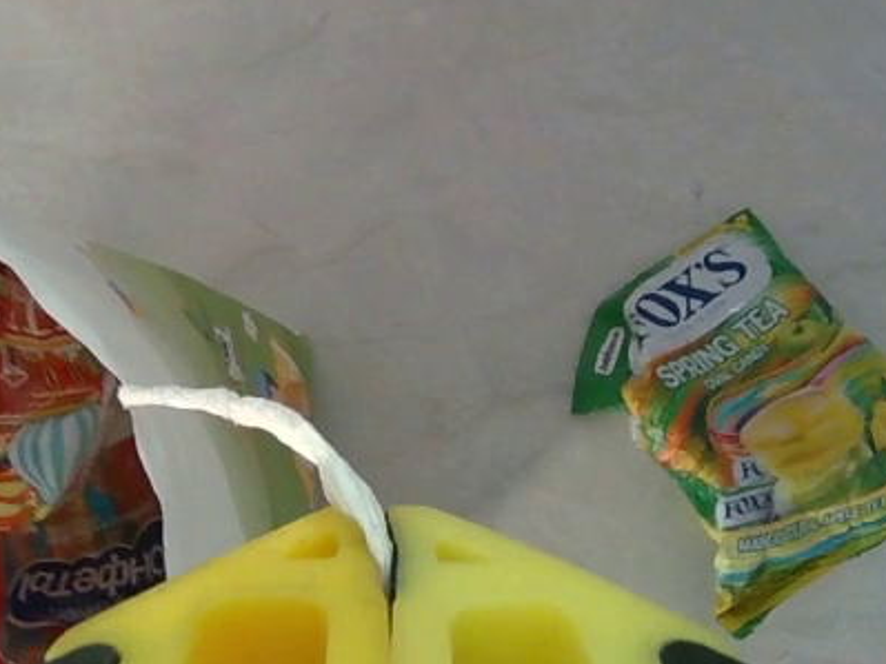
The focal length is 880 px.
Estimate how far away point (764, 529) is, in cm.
33.1
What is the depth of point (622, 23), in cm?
48.3
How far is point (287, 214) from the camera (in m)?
0.475
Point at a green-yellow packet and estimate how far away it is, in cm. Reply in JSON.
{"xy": [776, 420], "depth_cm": 34.4}
